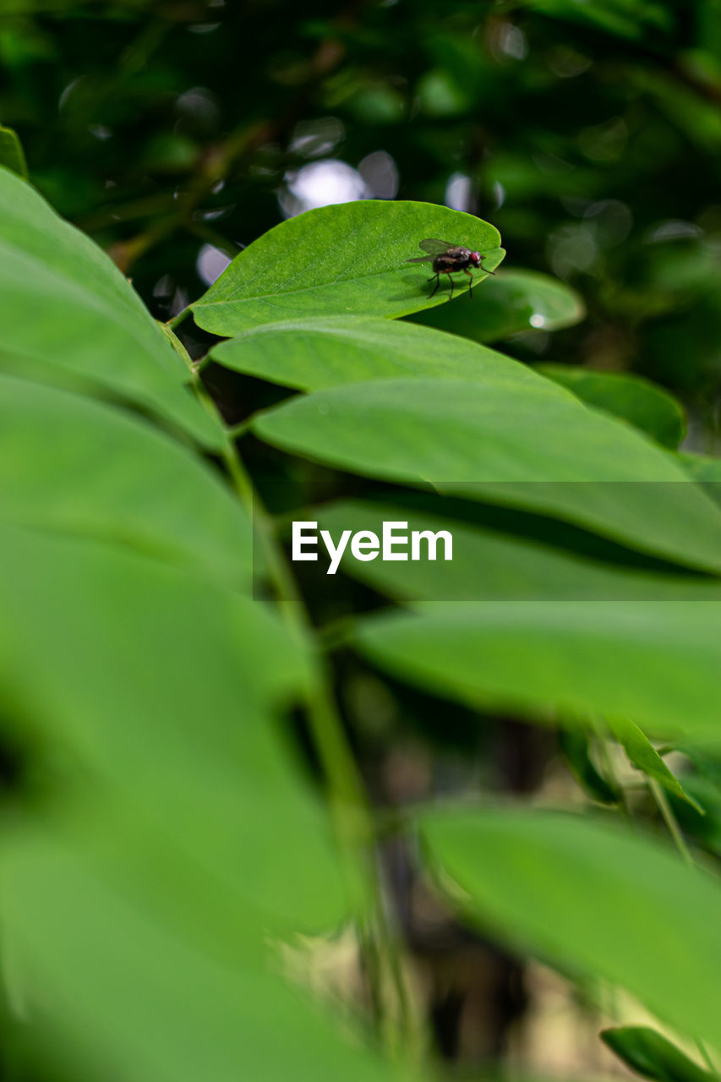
spatial distance pixel [701, 521] to the fly near [448, 261] (meters) ... 0.049
distance to the fly near [448, 261] minus distance to the blurred leaf near [361, 352] (meters) ... 0.024
distant one of pixel [232, 795], pixel [701, 521] ... pixel [701, 521]
depth at pixel [122, 827] (meters) ... 0.080
direct distance the blurred leaf near [361, 352]–pixel [232, 795] (meters) ... 0.052
depth at pixel [311, 290] (meters) ... 0.142
